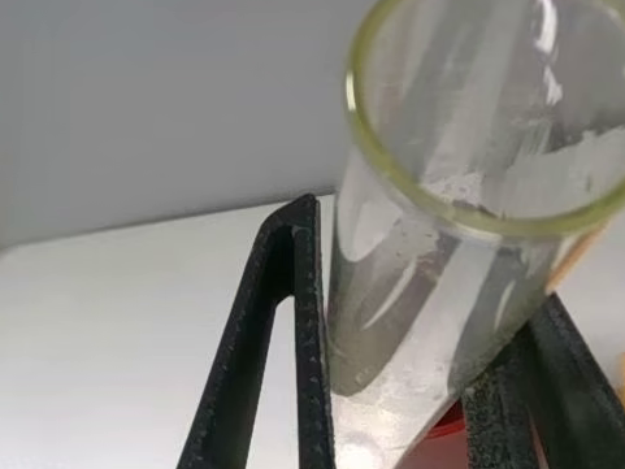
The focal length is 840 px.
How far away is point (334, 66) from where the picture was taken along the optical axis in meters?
0.443

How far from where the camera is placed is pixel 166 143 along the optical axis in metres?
0.497

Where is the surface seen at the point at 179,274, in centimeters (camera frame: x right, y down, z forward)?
(-8.0, 2.4, 50.6)

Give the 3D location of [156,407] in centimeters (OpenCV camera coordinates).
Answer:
(-8.3, 9.2, 44.5)

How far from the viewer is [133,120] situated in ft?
1.593

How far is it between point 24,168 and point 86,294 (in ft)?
0.289

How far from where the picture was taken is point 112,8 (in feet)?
1.412

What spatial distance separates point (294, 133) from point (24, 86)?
0.507 ft

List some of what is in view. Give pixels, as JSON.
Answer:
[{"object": "held tube", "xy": [476, 220]}]

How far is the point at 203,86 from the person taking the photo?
46.2 centimetres

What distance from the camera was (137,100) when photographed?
47.3 cm

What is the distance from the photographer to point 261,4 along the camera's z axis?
420mm

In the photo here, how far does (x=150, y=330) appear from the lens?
485 millimetres
